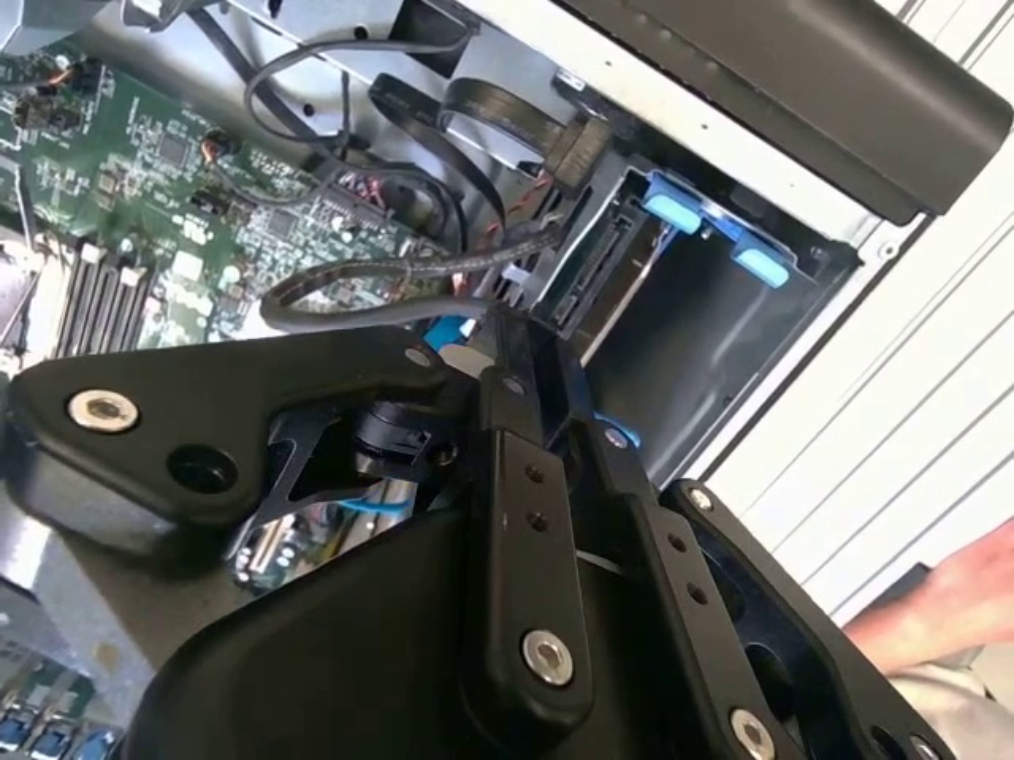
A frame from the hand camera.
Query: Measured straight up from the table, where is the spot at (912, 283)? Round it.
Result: 0 centimeters
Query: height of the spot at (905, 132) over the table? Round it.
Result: 16 centimeters
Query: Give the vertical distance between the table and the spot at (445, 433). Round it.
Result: 23 centimeters
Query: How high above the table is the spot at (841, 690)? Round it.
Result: 27 centimeters
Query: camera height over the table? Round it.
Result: 33 centimeters
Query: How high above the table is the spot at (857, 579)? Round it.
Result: 0 centimeters
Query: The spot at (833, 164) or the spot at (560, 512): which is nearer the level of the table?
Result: the spot at (833, 164)
